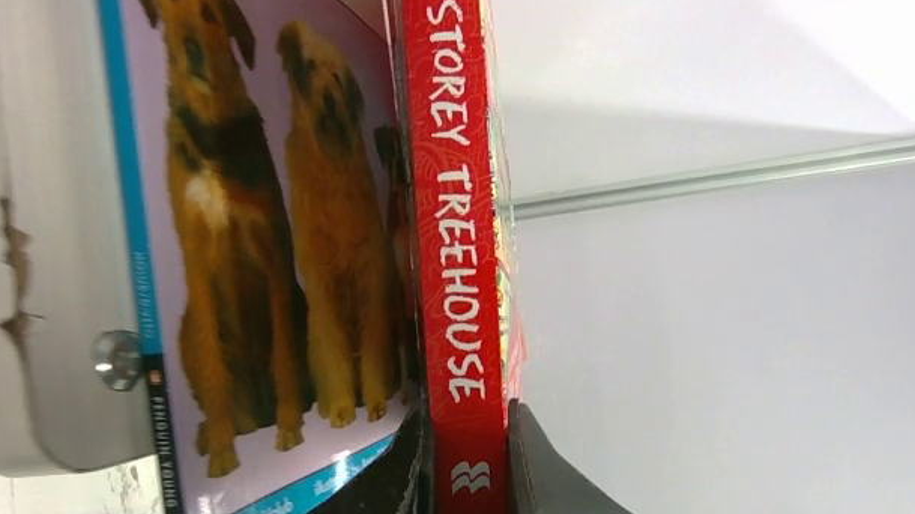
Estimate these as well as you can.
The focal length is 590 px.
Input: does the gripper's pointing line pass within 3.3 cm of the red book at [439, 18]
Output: No
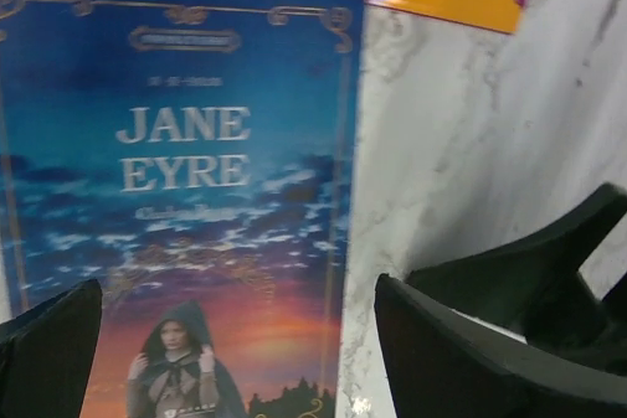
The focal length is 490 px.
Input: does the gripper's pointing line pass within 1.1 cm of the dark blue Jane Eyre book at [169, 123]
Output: No
